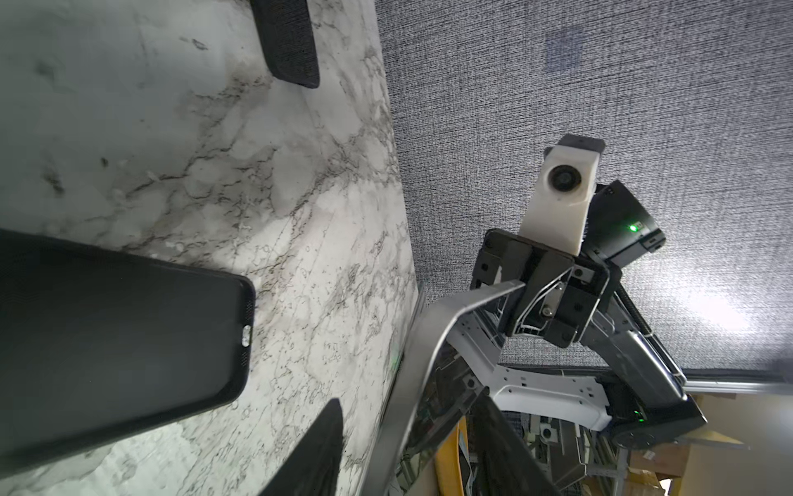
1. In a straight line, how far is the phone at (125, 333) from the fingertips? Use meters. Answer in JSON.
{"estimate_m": 0.135}
